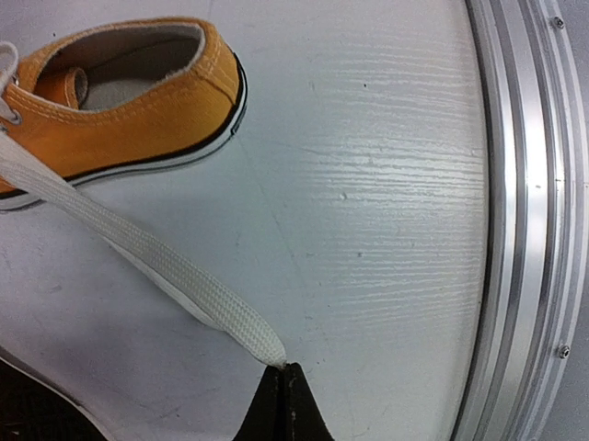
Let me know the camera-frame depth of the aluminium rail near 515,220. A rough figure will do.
15 centimeters
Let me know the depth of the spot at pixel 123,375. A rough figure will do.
16 centimeters
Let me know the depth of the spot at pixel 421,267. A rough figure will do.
16 centimeters
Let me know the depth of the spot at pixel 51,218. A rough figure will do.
16 centimeters
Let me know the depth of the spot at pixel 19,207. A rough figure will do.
16 centimeters
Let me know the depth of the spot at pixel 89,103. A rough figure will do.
14 centimeters
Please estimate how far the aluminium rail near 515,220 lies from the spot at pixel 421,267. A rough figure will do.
7 centimeters
